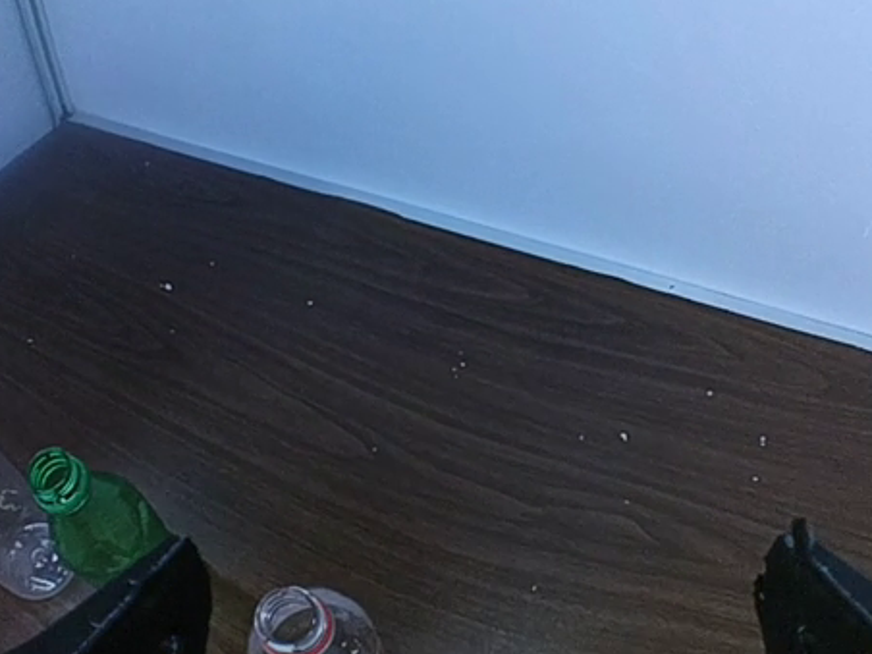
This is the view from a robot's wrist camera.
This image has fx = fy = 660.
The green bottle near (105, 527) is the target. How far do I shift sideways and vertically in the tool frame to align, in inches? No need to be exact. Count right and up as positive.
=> (-7, -6)
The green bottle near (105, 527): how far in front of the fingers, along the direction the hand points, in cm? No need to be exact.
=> 12
